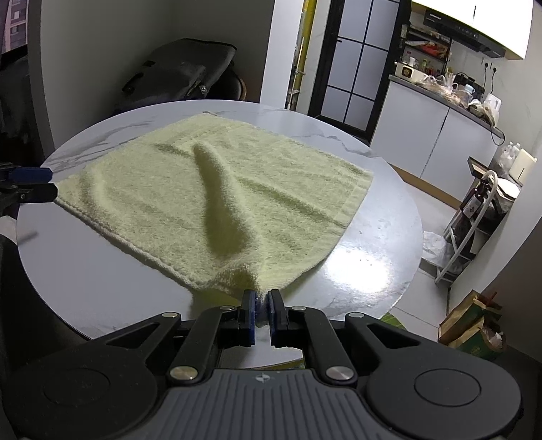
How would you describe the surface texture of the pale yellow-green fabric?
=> It has a soft, slightly fuzzy texture.
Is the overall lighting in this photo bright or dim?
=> Bright
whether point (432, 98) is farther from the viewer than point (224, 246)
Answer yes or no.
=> Yes
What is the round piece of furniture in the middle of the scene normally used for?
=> Holding things on top
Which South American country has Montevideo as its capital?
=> Uruguay
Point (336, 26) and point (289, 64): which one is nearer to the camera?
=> Point (289, 64)
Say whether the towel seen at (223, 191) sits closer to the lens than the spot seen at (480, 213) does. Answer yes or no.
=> Yes
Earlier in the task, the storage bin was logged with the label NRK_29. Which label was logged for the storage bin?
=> NRK_29
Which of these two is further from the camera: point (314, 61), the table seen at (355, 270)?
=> Point (314, 61)
